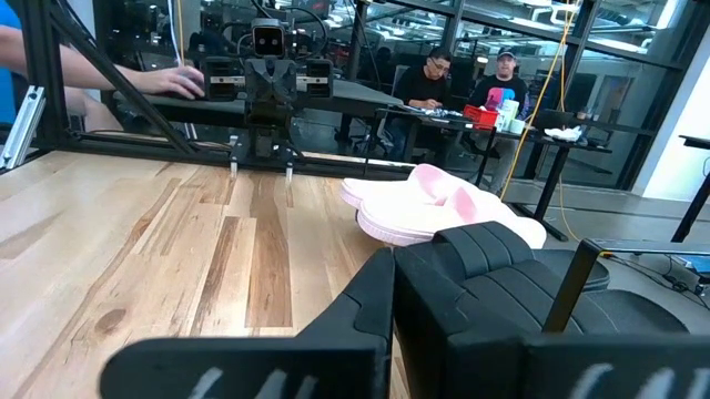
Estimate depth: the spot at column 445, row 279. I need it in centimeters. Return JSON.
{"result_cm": 8.1}
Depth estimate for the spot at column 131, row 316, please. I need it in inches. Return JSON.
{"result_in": 12.4}
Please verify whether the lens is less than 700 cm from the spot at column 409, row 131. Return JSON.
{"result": true}
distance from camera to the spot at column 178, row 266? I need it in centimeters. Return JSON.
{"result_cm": 39.3}
